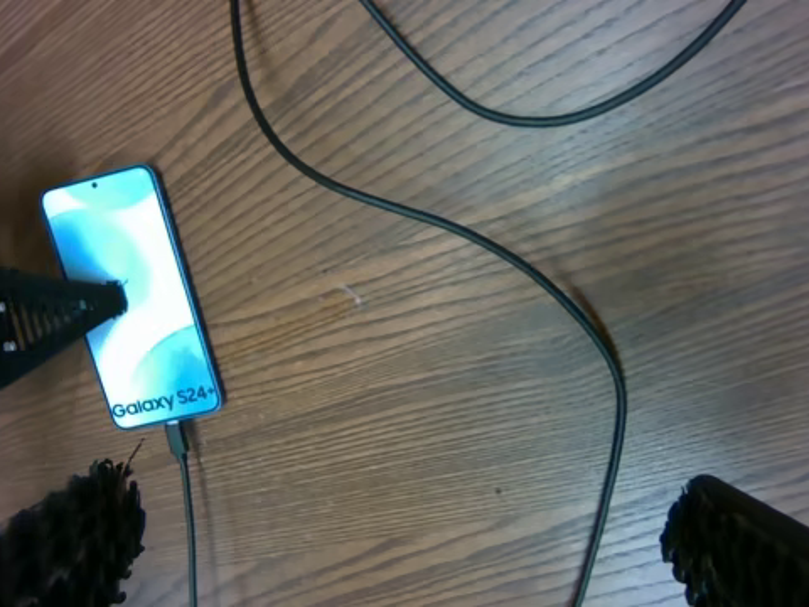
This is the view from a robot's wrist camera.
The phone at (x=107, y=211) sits 33 cm from the gripper's fingertips.
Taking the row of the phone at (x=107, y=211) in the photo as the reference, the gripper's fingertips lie below it.
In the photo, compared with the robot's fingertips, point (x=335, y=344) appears higher.
